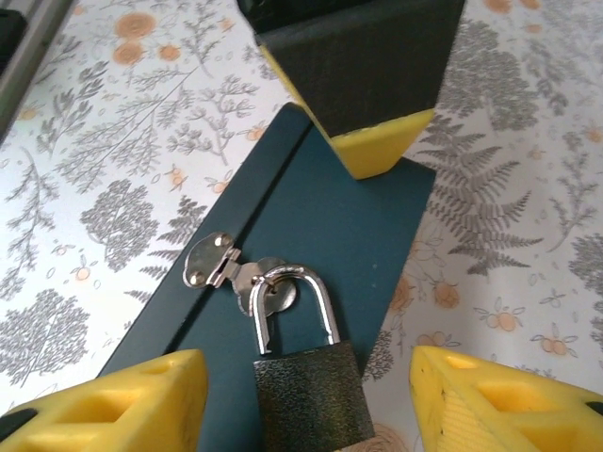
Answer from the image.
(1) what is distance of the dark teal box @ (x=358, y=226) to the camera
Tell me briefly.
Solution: Depth: 0.143m.
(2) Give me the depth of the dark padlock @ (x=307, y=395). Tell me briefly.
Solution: That's 0.102m.
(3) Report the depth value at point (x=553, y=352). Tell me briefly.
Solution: It's 0.248m away.
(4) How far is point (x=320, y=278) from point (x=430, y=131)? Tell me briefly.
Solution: Around 0.244m, point to point.
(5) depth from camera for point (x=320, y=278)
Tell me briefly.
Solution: The camera is 0.133m from point (x=320, y=278).
